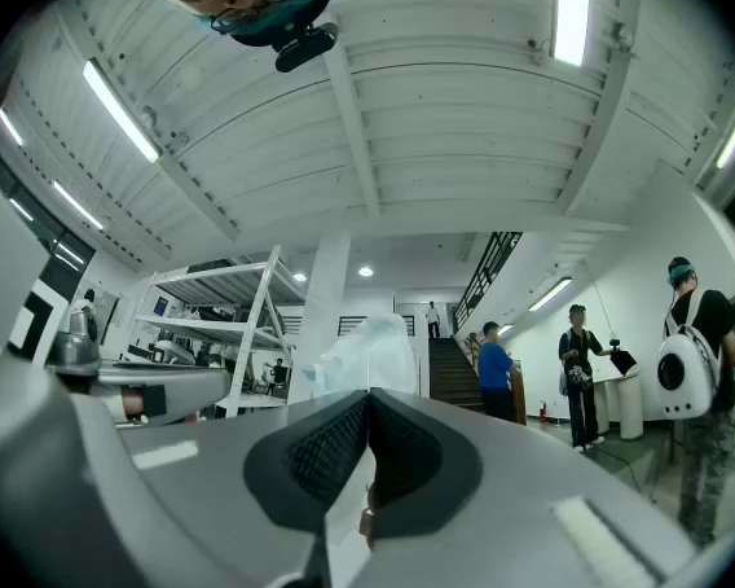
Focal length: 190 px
What's the distance to point column 311, row 179 from the camera position? Tell me briefly.
Close to 1.68 m.

Along the viewing direction, how far away is point column 329, row 321? Tell me briefly.
Close to 1.48 m.

point column 387, row 167 or point column 472, row 126 nearer to camera
Tell me briefly.
Point column 472, row 126 is the nearer one.

What's the depth of point column 229, row 329 in this frame? Tell me briefly.
The camera is 1.01 m from point column 229, row 329.

What distance is point column 501, row 154 from the camera at? Tell me briefly.
Point column 501, row 154 sits about 1.24 m away.

Looking at this photo, what's the depth of point column 383, row 179? Tell me briefly.
About 1.64 m from the camera.

